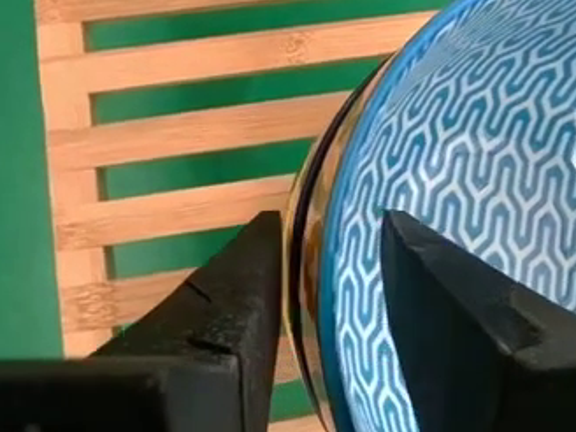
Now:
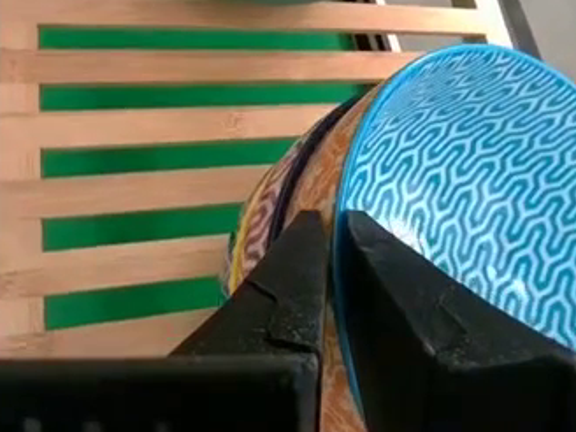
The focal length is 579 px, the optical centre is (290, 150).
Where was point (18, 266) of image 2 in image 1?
[77, 217]
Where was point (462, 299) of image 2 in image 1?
on the gripper
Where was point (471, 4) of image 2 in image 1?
out of view
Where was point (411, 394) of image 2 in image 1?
on the gripper
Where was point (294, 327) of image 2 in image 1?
on the gripper
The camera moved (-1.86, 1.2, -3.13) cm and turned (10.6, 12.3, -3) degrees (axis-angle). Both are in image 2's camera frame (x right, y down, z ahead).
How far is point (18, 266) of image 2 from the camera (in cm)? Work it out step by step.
Match in image 1: (77, 217)
Lens distortion: small
Corrected for the turn = (77, 217) rotated by (-10.6, -12.3, 3) degrees = (-99, 327)
Parallax in x = -99 - 18 = -117 px
Pixels from centre = -99 - 290 = -389 px
Depth = (focal length * move right - pixels from centre * move ahead) / parallax = (579 * (-1.86) - (-389) * (-3.13)) / (-117) = (-1076.94 - 1217.57) / (-117) = -2294.51 / (-117) = 19.6 cm
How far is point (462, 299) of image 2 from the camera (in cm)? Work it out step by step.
Match in image 1: it moves with the camera, so can't triangulate
Depth ~ 7.3 cm
